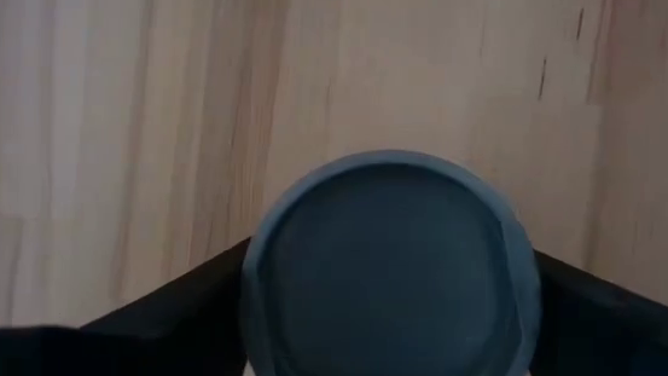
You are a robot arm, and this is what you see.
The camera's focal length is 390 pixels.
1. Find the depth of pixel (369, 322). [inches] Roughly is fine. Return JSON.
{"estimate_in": 4}
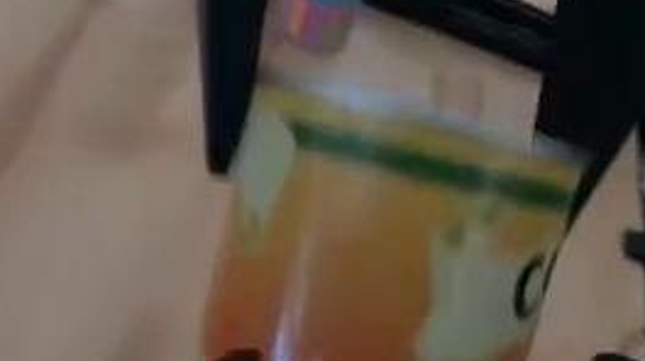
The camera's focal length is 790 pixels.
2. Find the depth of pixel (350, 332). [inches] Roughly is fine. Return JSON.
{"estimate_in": 5}
